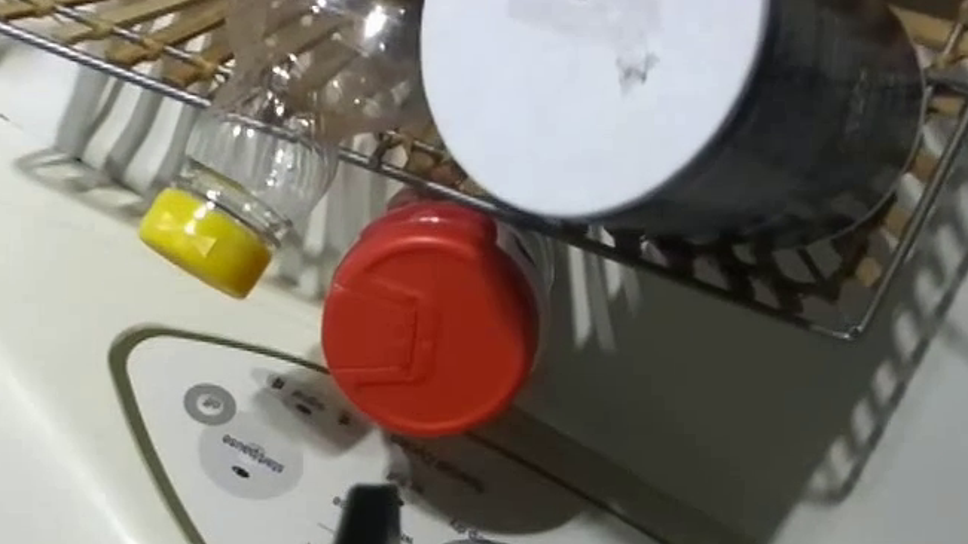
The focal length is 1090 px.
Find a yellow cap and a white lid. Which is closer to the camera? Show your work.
Yellow cap: pixel (204, 241), depth ≈ 29.6 cm
White lid: pixel (597, 30), depth ≈ 23.0 cm
Depths: 23.0 < 29.6
Answer: white lid
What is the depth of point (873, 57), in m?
0.28
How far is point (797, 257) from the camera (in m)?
0.36
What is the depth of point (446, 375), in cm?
32.6
